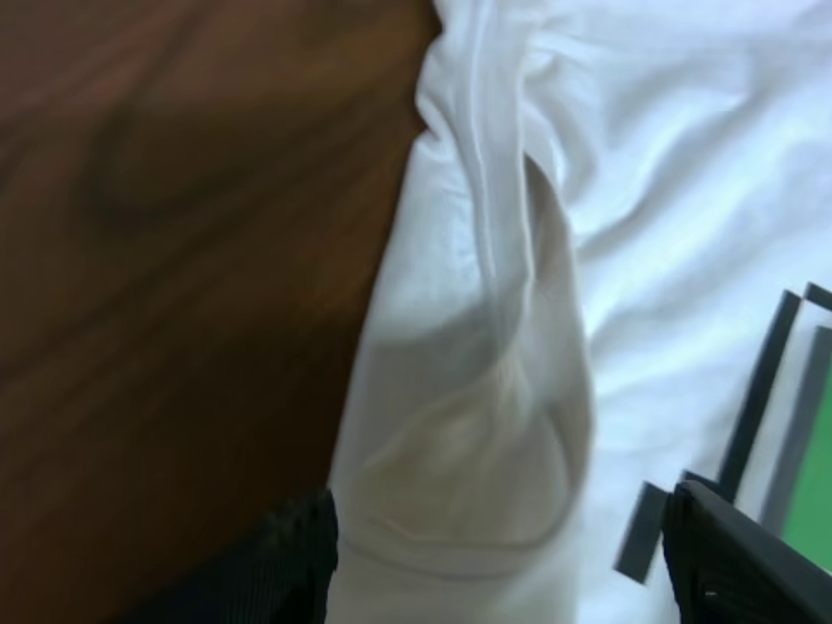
**Question:** How much do the fingers need to go left or right to get in line with the white fabric seen at (689, 156)? Tell me briefly.
**Answer:** Probably 6.4 cm right.

**Question:** Seen from my wrist camera, is the white fabric seen at (689, 156) above or below my line, and how far? Tell me briefly.
**Answer:** Looks like 3.6 cm up.

**Question:** What's the depth to the white fabric seen at (689, 156)? Tell me briefly.
**Answer:** I'd estimate 19.2 cm.

